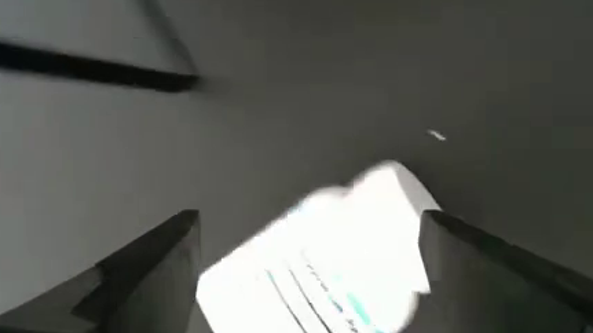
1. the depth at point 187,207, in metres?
roughly 0.201 meters
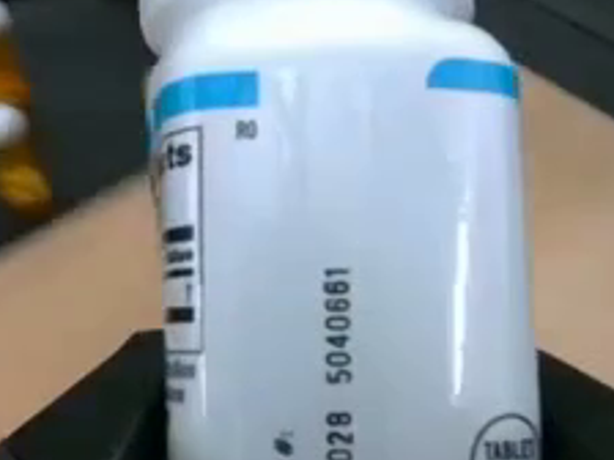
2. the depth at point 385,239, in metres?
roughly 0.081 meters
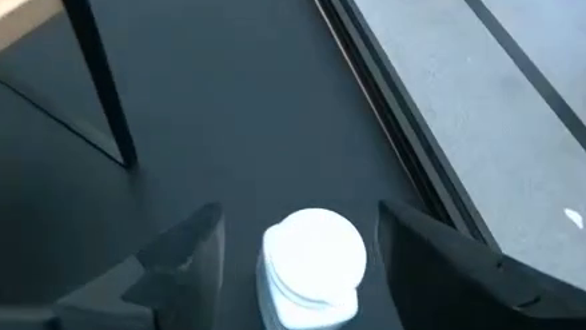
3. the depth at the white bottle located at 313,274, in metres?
roughly 0.173 meters
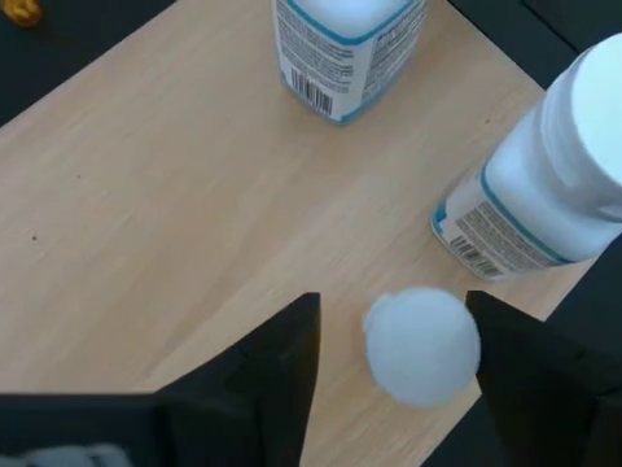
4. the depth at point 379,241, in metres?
roughly 0.158 meters
